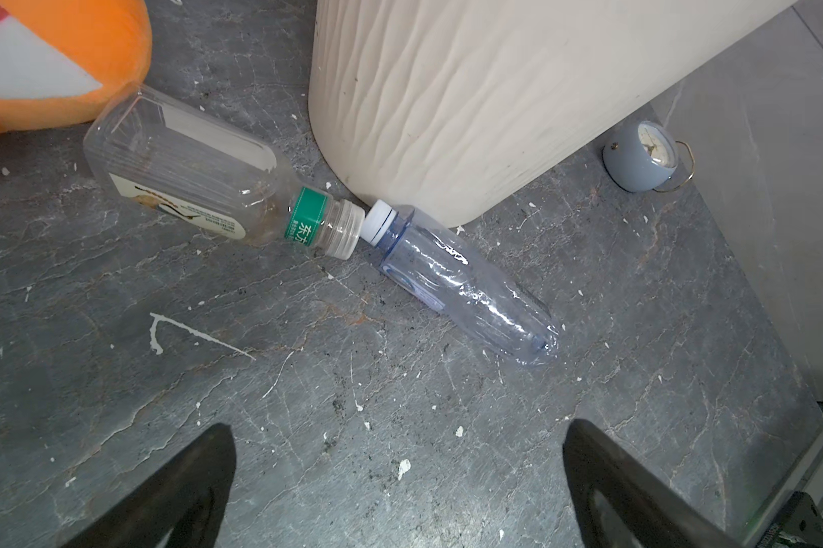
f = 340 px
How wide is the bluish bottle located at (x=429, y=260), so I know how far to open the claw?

5.3 cm

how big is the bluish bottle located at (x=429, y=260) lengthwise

18.0 cm

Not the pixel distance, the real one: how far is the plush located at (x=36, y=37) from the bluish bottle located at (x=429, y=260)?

24.4 cm

